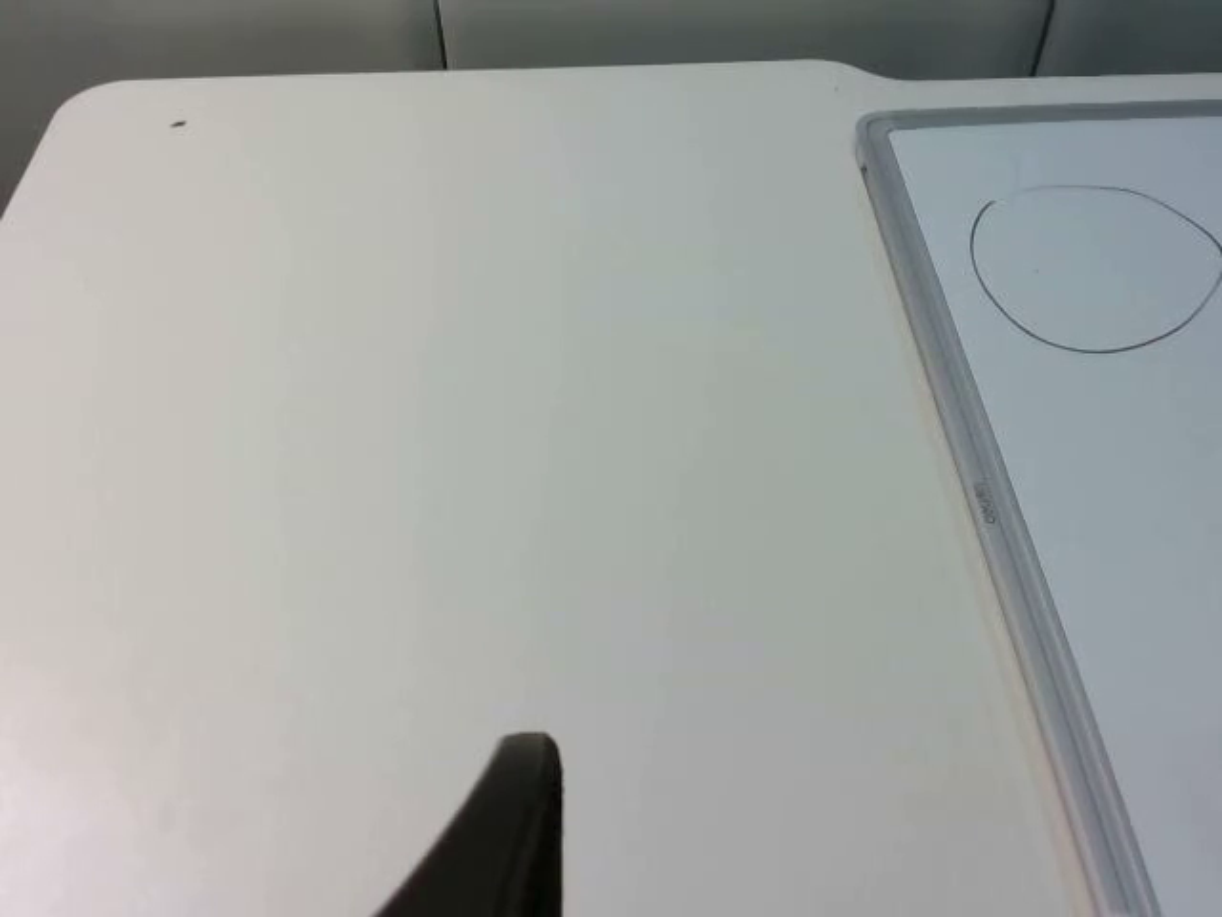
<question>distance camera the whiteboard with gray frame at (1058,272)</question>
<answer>0.595 metres.</answer>
